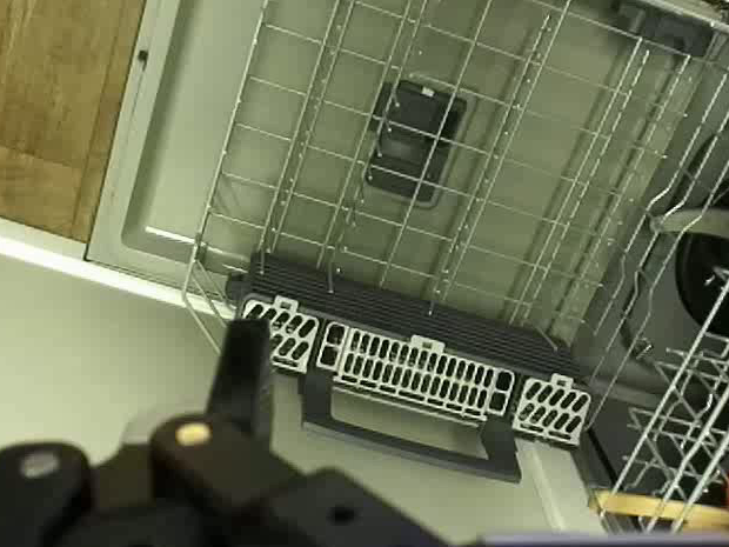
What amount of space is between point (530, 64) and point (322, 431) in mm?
528

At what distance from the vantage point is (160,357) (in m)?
1.184

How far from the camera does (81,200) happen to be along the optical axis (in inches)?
52.74

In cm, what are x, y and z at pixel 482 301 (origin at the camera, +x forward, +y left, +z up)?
(123.3, -16.8, -4.0)

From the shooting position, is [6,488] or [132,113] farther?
[132,113]

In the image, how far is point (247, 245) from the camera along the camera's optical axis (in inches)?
46.68

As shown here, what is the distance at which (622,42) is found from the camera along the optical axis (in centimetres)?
110.1

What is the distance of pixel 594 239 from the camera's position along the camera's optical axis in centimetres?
120.3

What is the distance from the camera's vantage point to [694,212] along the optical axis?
117.3cm

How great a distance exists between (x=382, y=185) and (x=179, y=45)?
0.317 meters

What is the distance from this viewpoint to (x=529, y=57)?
3.592 feet

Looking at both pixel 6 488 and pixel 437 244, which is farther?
pixel 437 244

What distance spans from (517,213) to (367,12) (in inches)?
13.21

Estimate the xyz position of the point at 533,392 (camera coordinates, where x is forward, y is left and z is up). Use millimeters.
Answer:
(1104, -215, -152)

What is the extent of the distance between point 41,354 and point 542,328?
0.689 metres

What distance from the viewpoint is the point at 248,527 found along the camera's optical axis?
0.093 meters

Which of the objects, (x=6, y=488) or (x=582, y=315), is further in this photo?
(x=582, y=315)

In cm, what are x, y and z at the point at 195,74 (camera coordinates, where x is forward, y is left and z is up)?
(109.4, 21.5, 25.3)

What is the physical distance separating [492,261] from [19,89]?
2.429ft

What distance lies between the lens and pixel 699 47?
3.620 feet

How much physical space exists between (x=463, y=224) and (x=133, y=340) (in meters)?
0.487
